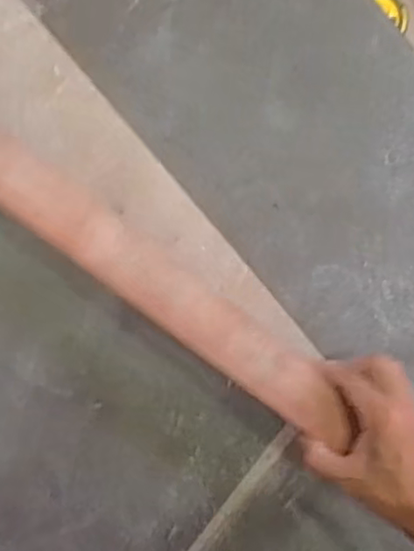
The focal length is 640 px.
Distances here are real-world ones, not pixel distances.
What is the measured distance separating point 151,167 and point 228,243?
0.103m

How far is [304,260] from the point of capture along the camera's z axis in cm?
61.7

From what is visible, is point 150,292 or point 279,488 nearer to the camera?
point 150,292

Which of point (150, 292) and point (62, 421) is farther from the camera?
point (62, 421)

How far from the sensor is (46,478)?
0.598 metres

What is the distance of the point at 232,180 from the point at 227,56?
4.69 inches

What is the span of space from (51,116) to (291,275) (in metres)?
0.272

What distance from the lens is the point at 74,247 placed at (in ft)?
1.769

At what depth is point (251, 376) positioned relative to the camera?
0.551 meters

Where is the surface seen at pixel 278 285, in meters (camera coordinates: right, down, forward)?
(0.071, 0.009, 0.622)

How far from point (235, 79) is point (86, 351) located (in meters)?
0.292

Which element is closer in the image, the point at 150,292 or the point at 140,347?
the point at 150,292

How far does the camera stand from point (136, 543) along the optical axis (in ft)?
1.985

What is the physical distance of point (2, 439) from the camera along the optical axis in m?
0.595

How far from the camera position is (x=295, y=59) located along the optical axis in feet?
1.961

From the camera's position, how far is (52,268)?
1.953ft

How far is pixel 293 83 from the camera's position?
601 mm

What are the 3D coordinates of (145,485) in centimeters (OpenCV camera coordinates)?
(-5.5, 19.3, 60.7)

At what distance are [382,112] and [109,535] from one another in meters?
0.469

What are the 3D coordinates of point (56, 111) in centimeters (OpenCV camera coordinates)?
(-14.0, -15.5, 60.4)

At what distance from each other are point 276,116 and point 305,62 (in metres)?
0.059
